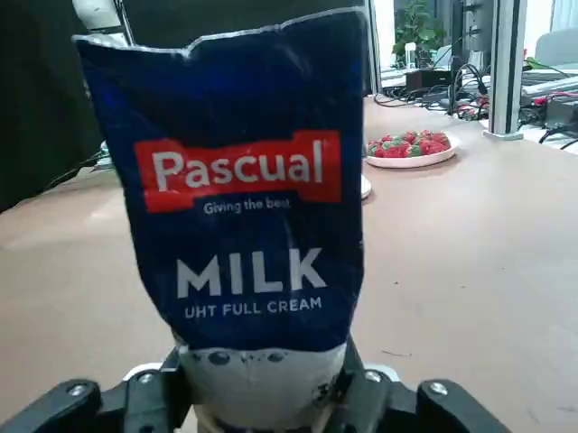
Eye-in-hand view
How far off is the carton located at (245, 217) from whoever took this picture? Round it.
Approx. 9 centimeters
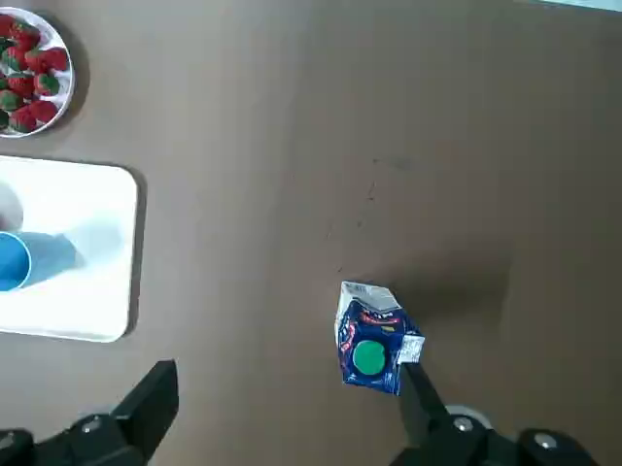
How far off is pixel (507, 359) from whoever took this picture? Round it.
Approx. 57 centimeters
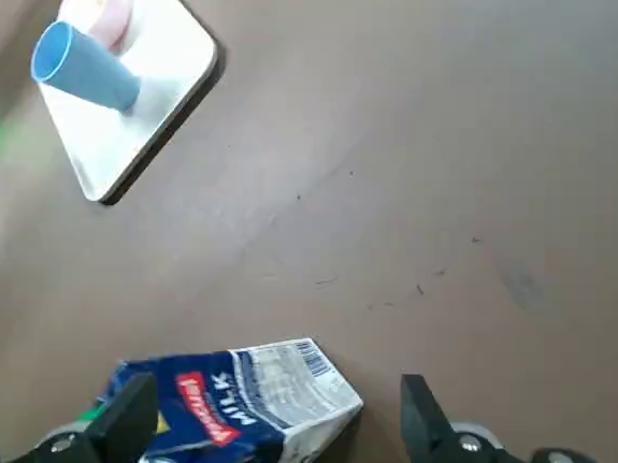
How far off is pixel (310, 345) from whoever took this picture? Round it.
Approx. 35 centimeters
